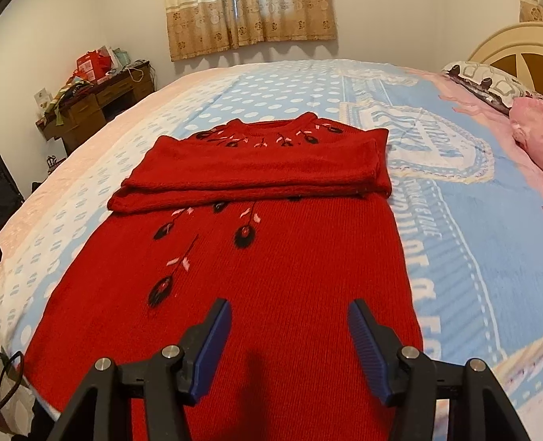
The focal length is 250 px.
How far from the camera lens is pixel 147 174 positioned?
0.314m

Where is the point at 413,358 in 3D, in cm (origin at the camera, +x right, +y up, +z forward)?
(4.6, -4.5, 6.1)

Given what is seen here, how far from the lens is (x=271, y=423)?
0.091m

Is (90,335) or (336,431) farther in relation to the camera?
(90,335)

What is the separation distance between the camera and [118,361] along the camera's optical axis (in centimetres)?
12.4

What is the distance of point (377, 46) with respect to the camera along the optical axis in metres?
1.420

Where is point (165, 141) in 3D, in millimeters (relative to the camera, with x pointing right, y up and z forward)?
(-181, 135, 375)

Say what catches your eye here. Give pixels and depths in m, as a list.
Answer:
- red sweater (270,252): 0.190 m

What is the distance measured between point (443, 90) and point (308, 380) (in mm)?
924

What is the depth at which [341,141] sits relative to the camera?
31.6 centimetres

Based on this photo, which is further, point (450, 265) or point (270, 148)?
point (270, 148)

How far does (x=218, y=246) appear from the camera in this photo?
0.669ft

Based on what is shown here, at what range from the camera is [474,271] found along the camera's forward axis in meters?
0.140

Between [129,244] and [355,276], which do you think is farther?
[129,244]

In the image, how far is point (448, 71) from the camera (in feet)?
2.599

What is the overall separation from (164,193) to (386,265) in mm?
254

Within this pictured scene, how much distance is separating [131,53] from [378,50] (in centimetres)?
231.5

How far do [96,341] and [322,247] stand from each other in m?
0.198
